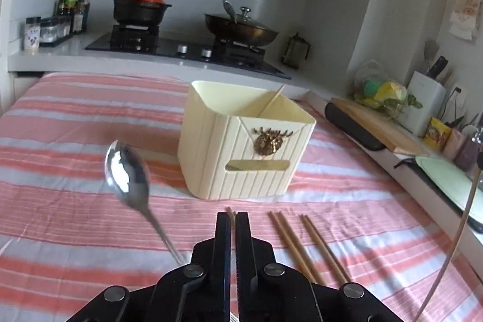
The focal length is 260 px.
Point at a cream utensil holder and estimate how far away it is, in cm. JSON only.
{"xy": [232, 150], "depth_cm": 29.7}
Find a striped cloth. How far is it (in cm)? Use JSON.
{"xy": [47, 212], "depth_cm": 23.2}
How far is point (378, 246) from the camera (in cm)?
32.1
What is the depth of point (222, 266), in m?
0.08
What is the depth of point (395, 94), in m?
0.80
